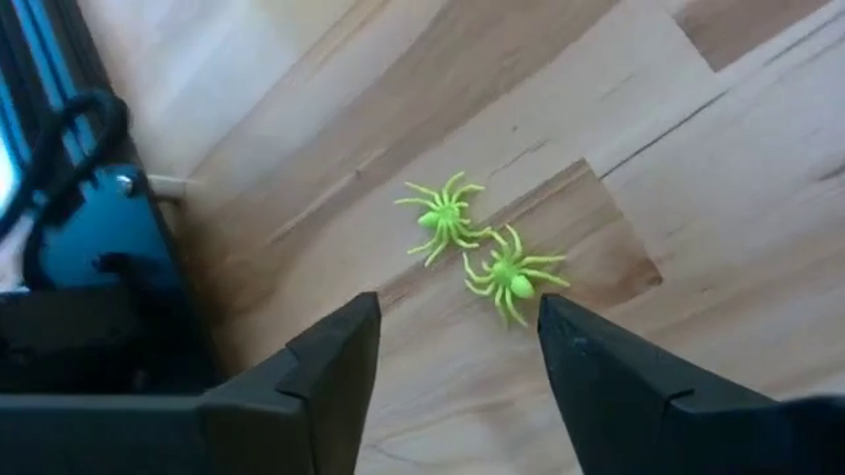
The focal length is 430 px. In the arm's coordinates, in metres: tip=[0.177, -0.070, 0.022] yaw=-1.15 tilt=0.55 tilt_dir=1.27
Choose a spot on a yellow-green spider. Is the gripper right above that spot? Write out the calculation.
Yellow-green spider: at (508, 276)
Going straight down, the gripper lands at: (500, 298)
Gap right in the image ≈ 0.003 m
Gap up in the image ≈ 0.007 m
Image right, in the arm's axes = (cos(yaw), sin(yaw)) = (cos(-1.15), sin(-1.15)) = (0.408, -0.913)
Image up, in the arm's axes = (-sin(yaw), cos(yaw)) = (0.913, 0.408)
Move = gap right × image right + gap up × image up = 0.003 × (0.408, -0.913) + 0.007 × (0.913, 0.408) = (0.008, 0.000) m
New position = tip + move = (0.177, -0.070) + (0.008, 0.000) = (0.185, -0.070) m
Length of the move = √(0.008² + 0.000²) = 0.008 m
Lined up (within 0.02 m)? 0.008 < 0.02, so yes
